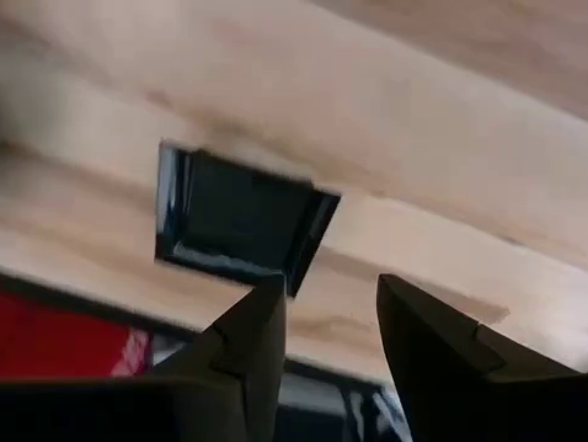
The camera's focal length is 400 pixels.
Should the end effector go left or right so it's aligned with the small black square plate at (244, 218)?
1: right
2: left
2
What is the projected distance from the fingertips to the small black square plate at (244, 218) along the approach direction?
1: 0.053 metres
2: 0.037 metres
3: 0.026 metres
4: 0.076 metres
1
